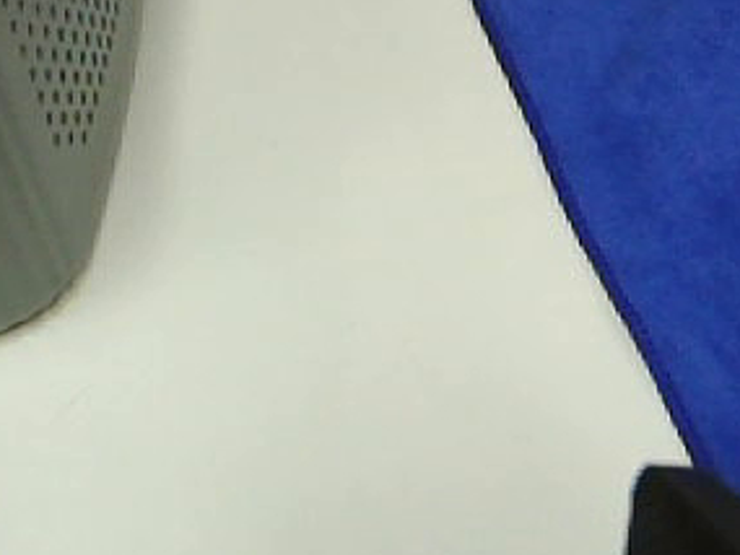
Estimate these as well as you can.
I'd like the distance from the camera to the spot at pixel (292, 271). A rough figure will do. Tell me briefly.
That's 18 inches.
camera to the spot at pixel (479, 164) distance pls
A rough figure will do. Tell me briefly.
19 inches, roughly.
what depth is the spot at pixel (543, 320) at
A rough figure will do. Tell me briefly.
It's about 17 inches away.
